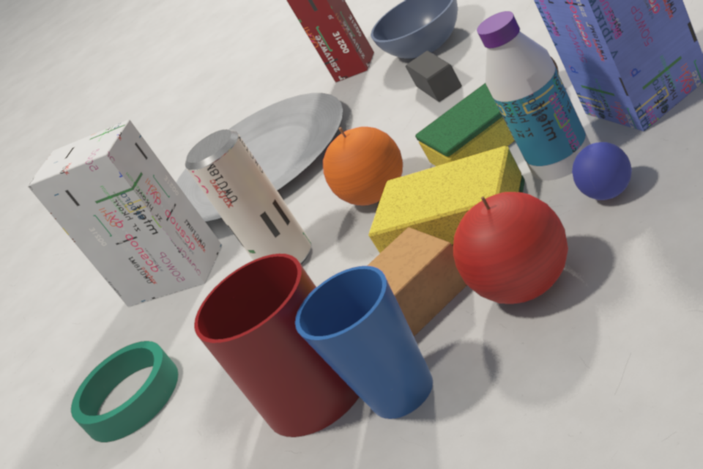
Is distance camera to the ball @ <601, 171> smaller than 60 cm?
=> No
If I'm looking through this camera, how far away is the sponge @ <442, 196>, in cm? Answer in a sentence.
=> The sponge @ <442, 196> has a depth from the camera of 80.3 cm.
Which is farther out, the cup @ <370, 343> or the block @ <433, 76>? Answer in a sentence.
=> Seen from the camera, of the cup @ <370, 343> and the block @ <433, 76> the further one is the block.
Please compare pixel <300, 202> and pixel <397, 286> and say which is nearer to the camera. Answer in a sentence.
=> Between pixel <300, 202> and pixel <397, 286>, the one that comes first in depth is pixel <397, 286>.
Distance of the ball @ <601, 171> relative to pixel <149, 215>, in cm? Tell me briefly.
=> distance from pixel <149, 215> to the ball @ <601, 171> is roughly 41.6 cm
